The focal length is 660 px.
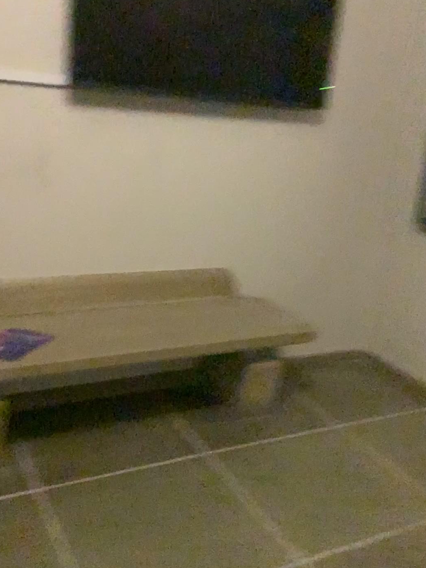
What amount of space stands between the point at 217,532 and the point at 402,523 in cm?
68

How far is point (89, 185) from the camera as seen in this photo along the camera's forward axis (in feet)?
9.25

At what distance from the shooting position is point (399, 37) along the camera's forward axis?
11.0 feet

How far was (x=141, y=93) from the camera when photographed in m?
2.77

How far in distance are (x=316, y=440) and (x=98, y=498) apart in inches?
40.4

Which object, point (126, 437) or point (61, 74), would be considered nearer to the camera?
point (61, 74)

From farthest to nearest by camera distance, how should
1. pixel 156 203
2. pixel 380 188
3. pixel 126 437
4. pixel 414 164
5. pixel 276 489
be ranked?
pixel 380 188 → pixel 414 164 → pixel 156 203 → pixel 126 437 → pixel 276 489

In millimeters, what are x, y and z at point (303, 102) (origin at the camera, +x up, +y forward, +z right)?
(878, 3156, 441)

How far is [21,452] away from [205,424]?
31.4 inches

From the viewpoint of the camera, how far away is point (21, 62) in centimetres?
253

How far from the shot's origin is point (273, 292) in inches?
138

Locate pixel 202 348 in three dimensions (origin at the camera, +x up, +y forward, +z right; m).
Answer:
(-0.26, 2.70, -0.04)

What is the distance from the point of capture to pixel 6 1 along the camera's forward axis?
244 cm

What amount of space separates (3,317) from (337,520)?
152 cm

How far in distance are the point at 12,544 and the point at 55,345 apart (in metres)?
0.73

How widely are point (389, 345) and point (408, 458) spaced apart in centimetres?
89

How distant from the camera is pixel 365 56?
3339 millimetres

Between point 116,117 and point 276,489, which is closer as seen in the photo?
point 276,489

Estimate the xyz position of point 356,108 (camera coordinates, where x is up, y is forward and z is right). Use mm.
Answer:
(916, 3404, 748)

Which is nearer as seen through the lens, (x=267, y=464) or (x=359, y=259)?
(x=267, y=464)

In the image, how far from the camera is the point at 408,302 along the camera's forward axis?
3436 millimetres

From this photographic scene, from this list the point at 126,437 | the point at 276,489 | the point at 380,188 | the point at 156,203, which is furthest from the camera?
the point at 380,188

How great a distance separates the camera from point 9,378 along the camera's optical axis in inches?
91.8
